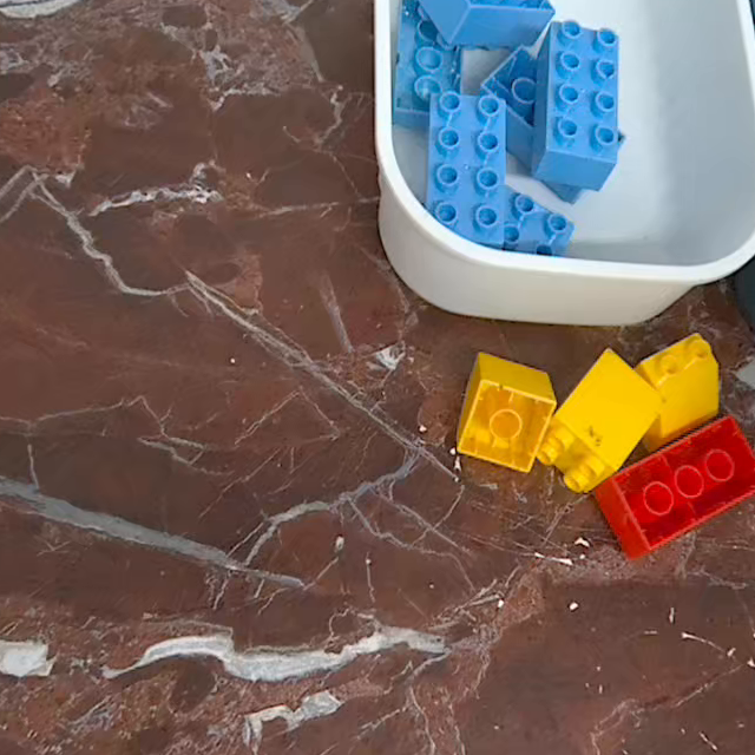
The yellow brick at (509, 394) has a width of 3.5 cm.
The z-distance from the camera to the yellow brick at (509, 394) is 31.7 cm.
